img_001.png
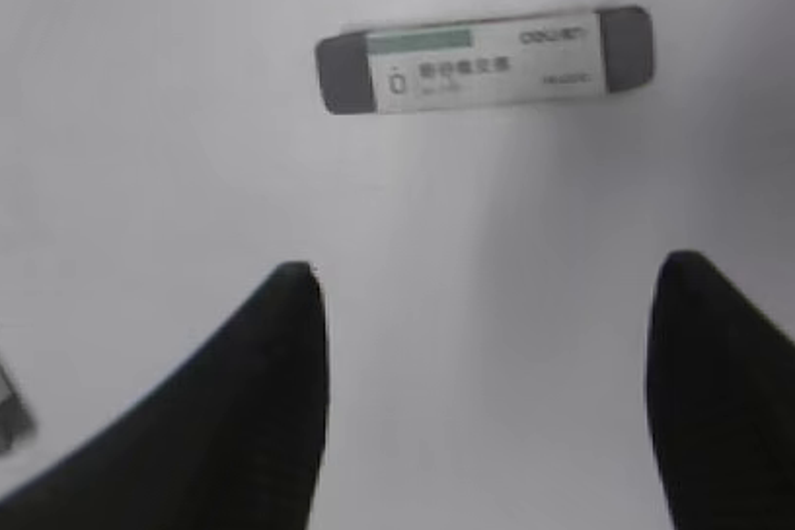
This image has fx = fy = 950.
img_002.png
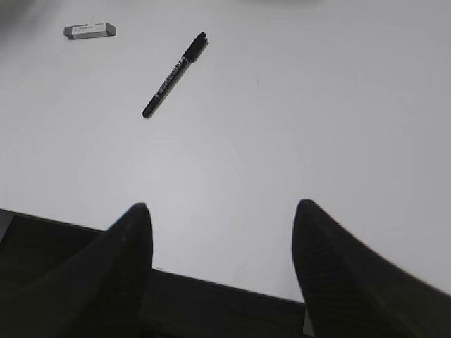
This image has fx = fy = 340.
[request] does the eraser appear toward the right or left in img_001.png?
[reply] Right
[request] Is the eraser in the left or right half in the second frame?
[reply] Left
